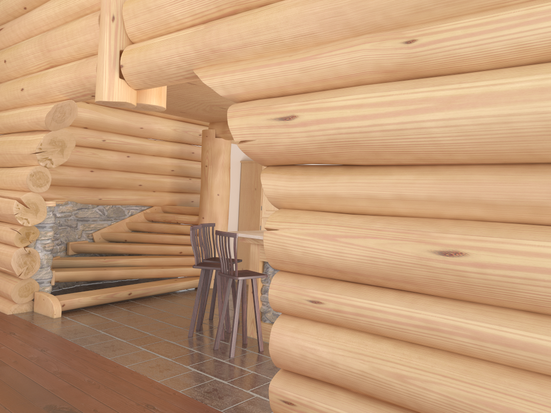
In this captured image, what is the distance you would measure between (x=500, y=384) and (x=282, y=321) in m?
1.46

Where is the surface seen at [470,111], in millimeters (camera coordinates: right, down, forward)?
(1015, -497, 2484)

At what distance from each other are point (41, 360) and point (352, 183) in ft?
11.8

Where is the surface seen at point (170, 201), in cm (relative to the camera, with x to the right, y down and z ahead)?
(-212, -10, 962)

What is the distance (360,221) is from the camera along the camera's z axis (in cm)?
300

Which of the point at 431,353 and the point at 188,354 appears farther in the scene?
the point at 188,354

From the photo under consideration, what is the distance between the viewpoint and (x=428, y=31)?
2760mm

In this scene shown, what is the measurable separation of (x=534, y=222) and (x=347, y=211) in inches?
44.1

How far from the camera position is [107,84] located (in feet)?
15.6

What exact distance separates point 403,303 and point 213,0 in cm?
283

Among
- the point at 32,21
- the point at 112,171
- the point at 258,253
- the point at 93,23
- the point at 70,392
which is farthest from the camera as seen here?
the point at 112,171

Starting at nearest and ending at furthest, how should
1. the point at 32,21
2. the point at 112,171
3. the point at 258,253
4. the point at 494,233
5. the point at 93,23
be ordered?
1. the point at 494,233
2. the point at 93,23
3. the point at 258,253
4. the point at 32,21
5. the point at 112,171

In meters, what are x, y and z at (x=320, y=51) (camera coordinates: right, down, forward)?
(0.30, -1.05, 3.23)

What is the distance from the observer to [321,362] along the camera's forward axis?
10.1 ft

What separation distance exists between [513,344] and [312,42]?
2261 millimetres

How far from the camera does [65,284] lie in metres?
8.08

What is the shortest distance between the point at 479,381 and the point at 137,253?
6.92 metres

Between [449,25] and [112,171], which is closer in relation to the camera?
[449,25]

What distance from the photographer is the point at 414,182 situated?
2.84 m

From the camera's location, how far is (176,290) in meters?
8.11

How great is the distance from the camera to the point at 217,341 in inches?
207

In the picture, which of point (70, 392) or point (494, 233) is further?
point (70, 392)

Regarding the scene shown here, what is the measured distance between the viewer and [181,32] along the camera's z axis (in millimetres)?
4203
